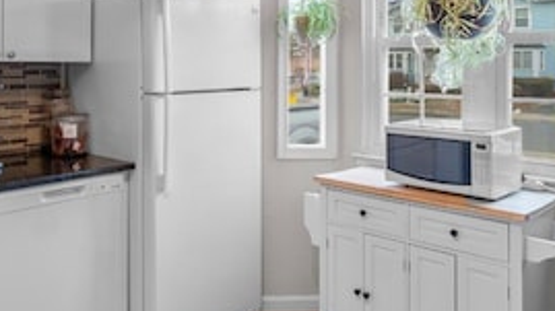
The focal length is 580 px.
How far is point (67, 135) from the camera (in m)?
3.035
